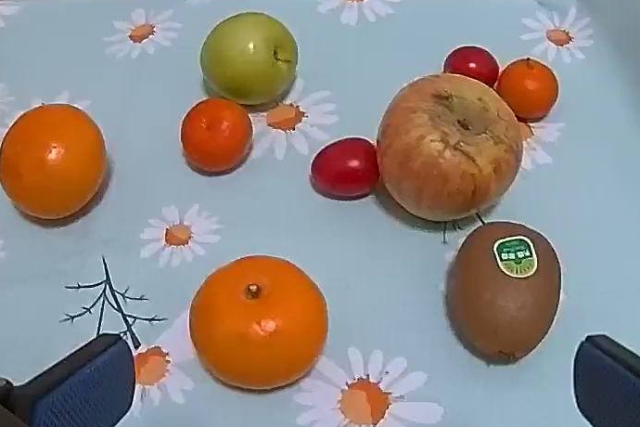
Is the red-yellow apple slimmer than 10 cm? Answer in JSON. -> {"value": true}
To be placed on the kiwi, does the red-yellow apple have to go down or up in the frame? Answer in JSON. -> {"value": "down"}
Quick check: is the kiwi too wide for fingers that open to 10 cm? Answer in JSON. -> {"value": false}
Camera stays still; the kiwi moves. Right or left to be horizontally centred? Answer in JSON. -> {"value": "left"}
